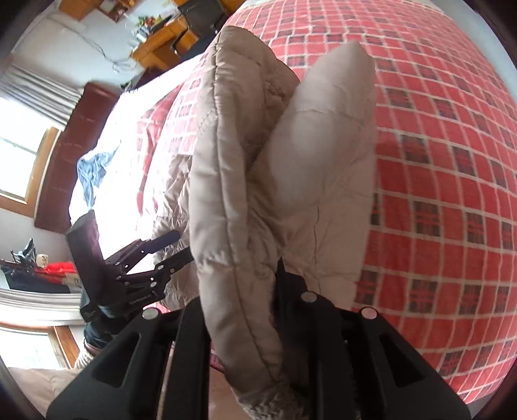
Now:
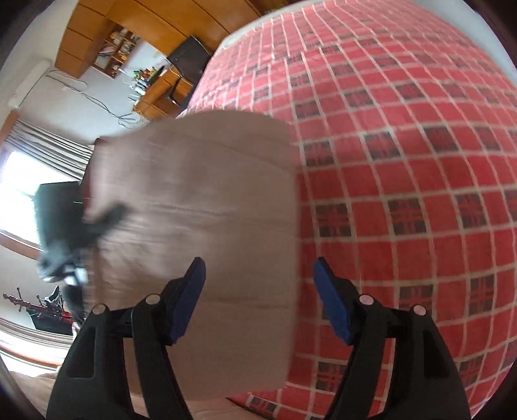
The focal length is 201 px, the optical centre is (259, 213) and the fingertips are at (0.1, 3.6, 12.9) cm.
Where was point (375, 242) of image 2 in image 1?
[399, 235]
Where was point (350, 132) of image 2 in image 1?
[388, 127]
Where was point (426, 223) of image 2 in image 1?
[441, 229]
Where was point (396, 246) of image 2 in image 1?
[415, 243]
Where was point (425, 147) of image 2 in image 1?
[450, 163]
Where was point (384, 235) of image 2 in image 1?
[407, 231]
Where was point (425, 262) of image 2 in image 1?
[434, 262]
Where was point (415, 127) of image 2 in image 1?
[445, 144]
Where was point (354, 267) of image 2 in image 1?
[378, 254]
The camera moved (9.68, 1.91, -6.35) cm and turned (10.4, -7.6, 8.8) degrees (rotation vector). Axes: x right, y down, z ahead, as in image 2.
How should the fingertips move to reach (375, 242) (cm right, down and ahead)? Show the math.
In image 1: (399, 235)
Lens distortion: too large to triangulate
Depth ≈ 19.3 cm
Right of the camera ≈ 12.8 cm
Down from the camera ≈ 3.2 cm
Offset = (right, down, depth) − fingertips = (12.8, 3.2, 19.3) − (0.1, 3.6, 12.9) = (12.7, -0.4, 6.4) cm
If I closed now, would that point be between the fingertips? no
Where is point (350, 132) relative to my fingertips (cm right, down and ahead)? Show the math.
In image 1: (388, 127)
Lens distortion: too large to triangulate
Depth ≈ 24.8 cm
Right of the camera ≈ 12.9 cm
Down from the camera ≈ -11.5 cm
Offset = (right, down, depth) − fingertips = (12.9, -11.5, 24.8) − (0.1, 3.6, 12.9) = (12.8, -15.1, 11.9) cm
If I closed now, would that point be between the fingertips? no
